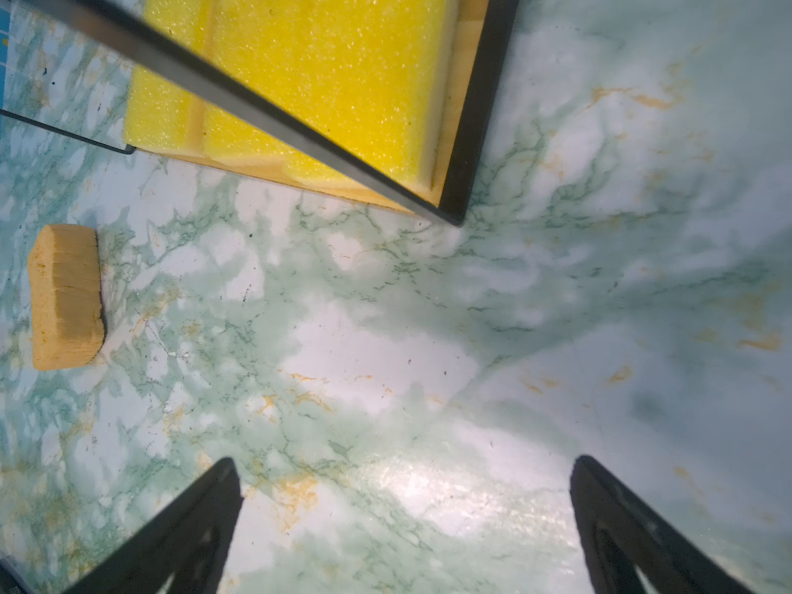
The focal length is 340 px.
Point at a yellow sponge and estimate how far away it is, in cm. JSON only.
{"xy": [63, 260], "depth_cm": 29.4}
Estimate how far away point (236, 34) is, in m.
0.180
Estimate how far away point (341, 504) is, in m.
0.171
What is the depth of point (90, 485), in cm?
29.7
